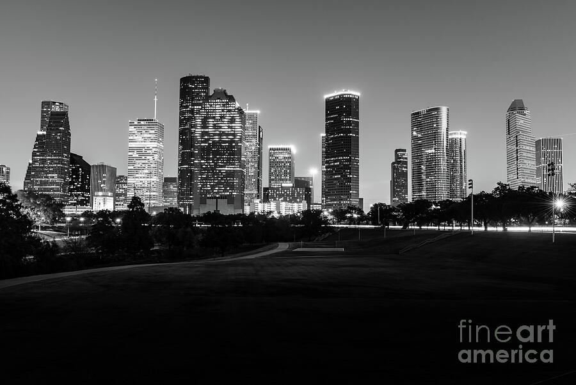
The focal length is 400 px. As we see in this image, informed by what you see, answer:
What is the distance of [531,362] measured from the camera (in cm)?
1071

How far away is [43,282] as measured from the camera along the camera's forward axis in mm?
25391

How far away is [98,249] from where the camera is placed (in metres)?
68.2

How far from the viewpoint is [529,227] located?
7438cm

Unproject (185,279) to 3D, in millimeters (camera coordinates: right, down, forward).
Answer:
(-7164, 6070, 27859)

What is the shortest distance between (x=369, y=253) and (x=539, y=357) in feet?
172

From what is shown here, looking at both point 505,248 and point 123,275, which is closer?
point 123,275

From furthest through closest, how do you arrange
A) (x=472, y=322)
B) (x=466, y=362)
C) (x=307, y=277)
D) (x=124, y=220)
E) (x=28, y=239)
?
(x=124, y=220)
(x=28, y=239)
(x=307, y=277)
(x=472, y=322)
(x=466, y=362)

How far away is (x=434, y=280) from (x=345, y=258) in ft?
74.4

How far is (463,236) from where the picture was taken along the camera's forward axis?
68.8 m

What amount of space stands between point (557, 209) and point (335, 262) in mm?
58098

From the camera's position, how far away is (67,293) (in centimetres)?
2153

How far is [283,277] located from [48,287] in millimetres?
15151

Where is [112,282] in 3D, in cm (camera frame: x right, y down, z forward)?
(-1130, 580, 2569)

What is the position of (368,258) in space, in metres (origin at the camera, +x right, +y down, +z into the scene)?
(10.32, 8.41, 50.94)

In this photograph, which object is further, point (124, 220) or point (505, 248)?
point (124, 220)

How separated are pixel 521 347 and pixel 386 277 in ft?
60.8

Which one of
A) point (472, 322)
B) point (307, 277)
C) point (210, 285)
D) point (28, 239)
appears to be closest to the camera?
point (472, 322)

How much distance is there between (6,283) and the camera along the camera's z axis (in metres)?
24.9

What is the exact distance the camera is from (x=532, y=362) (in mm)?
10711

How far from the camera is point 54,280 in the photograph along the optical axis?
2672 cm

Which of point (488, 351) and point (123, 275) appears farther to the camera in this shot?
point (123, 275)

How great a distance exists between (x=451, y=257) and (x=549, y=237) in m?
14.6
